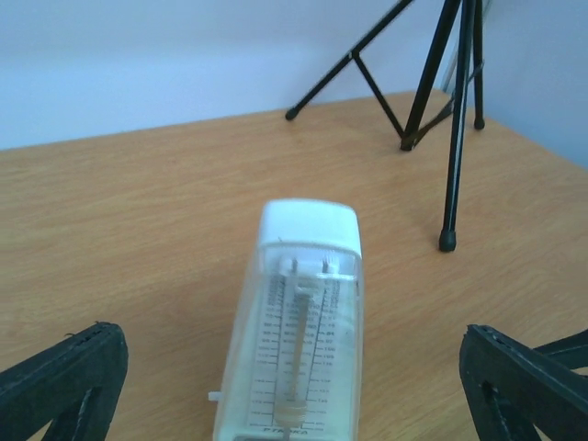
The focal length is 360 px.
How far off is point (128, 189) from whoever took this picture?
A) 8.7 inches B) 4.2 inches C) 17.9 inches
C) 17.9 inches
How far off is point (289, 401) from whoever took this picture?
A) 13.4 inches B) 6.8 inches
B) 6.8 inches
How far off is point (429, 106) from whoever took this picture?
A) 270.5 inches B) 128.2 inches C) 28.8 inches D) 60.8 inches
C) 28.8 inches
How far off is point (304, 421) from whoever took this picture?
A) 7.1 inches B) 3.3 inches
A) 7.1 inches
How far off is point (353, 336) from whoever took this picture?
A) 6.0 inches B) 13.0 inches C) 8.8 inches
A) 6.0 inches
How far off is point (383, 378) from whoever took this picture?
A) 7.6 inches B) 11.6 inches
B) 11.6 inches
